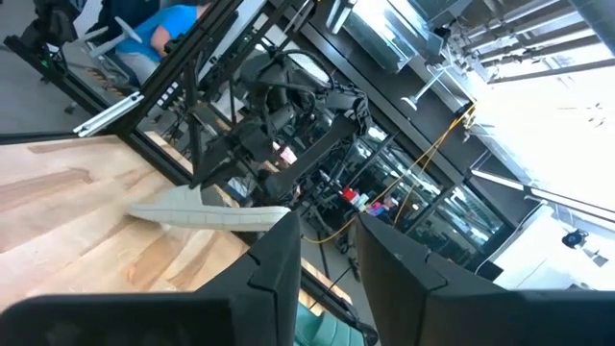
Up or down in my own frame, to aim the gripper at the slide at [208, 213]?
down
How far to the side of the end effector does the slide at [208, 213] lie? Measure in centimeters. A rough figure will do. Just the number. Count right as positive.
-15
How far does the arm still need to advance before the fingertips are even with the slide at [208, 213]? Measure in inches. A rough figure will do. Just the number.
12
